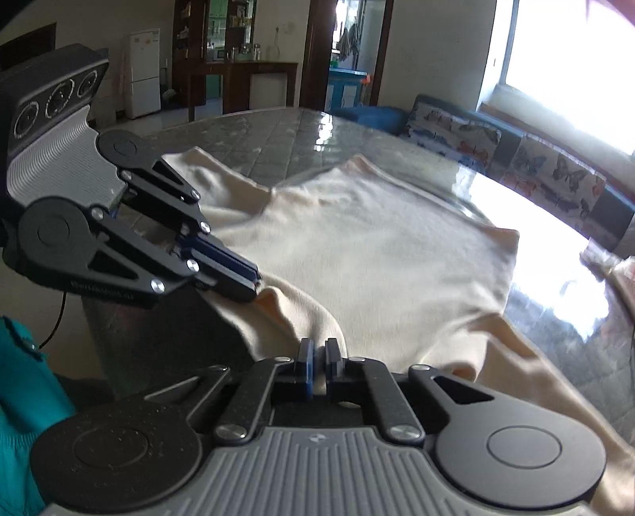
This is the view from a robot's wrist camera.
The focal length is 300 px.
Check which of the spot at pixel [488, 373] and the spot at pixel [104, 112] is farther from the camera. The spot at pixel [104, 112]
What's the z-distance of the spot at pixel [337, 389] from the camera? 0.10 metres
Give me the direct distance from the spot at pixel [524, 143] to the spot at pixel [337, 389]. 1.92 metres
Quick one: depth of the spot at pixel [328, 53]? 2.29 metres
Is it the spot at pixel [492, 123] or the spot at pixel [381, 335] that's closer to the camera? The spot at pixel [381, 335]
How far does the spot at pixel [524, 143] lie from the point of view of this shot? 1.31 metres
